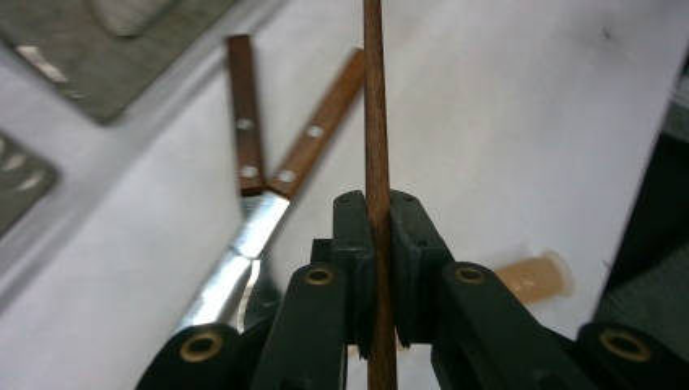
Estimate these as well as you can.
Operator: Determine the additional camera distance of the surface at (x=468, y=20) over the surface at (x=47, y=138). (in centimetres) Reply in plain English.
Robot: The range offset of the surface at (x=468, y=20) beyond the surface at (x=47, y=138) is 3.7 cm.
Operator: The surface at (x=580, y=181) — depth in centimetres? Reply in plain English.
Robot: The camera depth at the surface at (x=580, y=181) is 18.2 cm.
Operator: what depth is the surface at (x=465, y=129) at
(in centimetres) Reply in plain English.
Robot: Looking through the camera, the surface at (x=465, y=129) is about 19.2 cm away.
Operator: Quick one: depth of the surface at (x=423, y=124) in centimetres? Reply in plain English.
Robot: In camera coordinates, the surface at (x=423, y=124) has a depth of 19.3 cm.
Operator: Estimate the distance that separates the surface at (x=0, y=223) and the surface at (x=47, y=138). (in centimetres) Reply in plain English.
Robot: Measured point to point, the surface at (x=0, y=223) and the surface at (x=47, y=138) are 4.9 cm apart.
Operator: Depth reading at the surface at (x=0, y=223) in centimetres? Reply in plain English.
Robot: From the lens, the surface at (x=0, y=223) is about 15.9 cm away.
